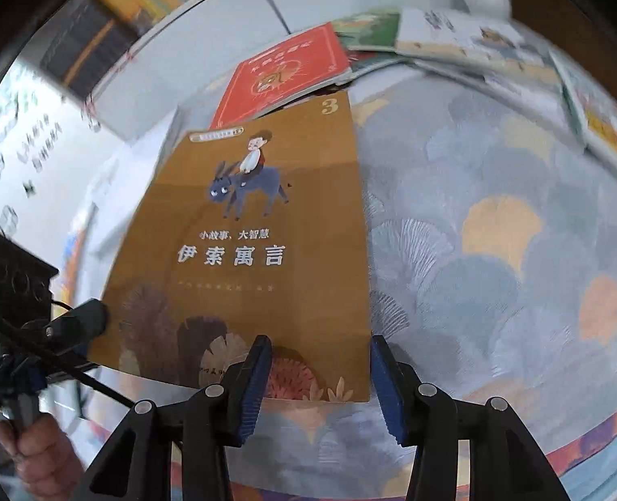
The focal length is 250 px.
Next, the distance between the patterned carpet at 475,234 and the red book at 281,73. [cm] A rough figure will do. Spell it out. twenty-six centimetres
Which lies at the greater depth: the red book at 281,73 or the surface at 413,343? the red book at 281,73
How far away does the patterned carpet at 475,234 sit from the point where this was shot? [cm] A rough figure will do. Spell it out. twelve centimetres
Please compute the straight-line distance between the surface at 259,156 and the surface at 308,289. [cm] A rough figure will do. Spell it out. eleven centimetres
